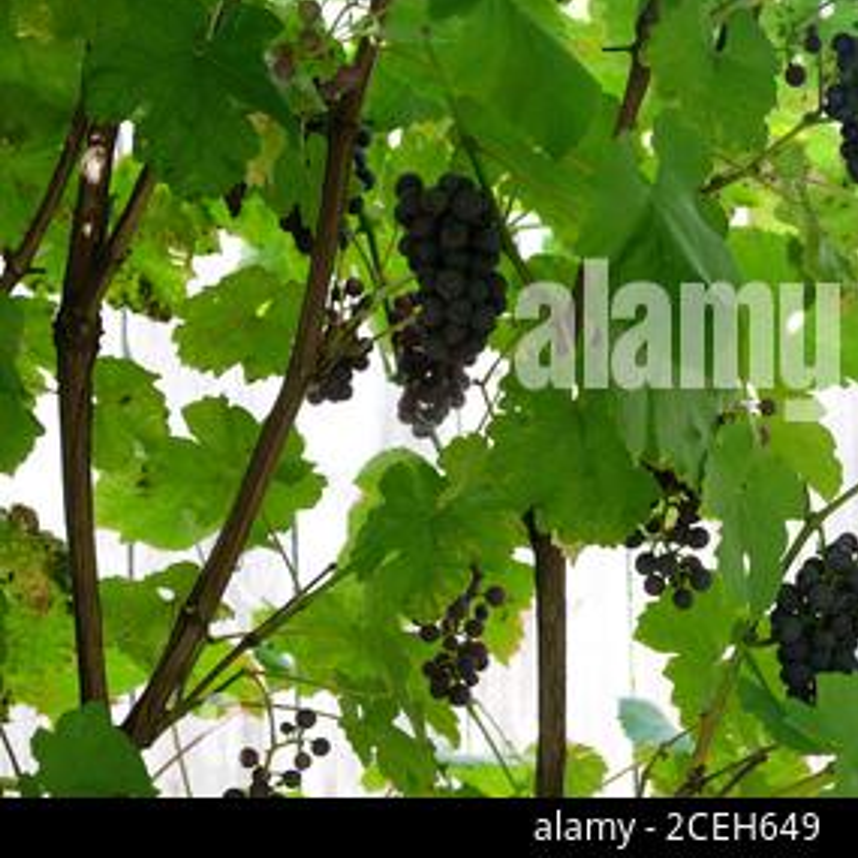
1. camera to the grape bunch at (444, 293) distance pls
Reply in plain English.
Close to 1.80 m.
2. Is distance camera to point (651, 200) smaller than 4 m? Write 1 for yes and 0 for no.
1
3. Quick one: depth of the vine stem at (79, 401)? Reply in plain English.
I'd say 1.87 m.
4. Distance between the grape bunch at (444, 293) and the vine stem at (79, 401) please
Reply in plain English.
~0.23 m
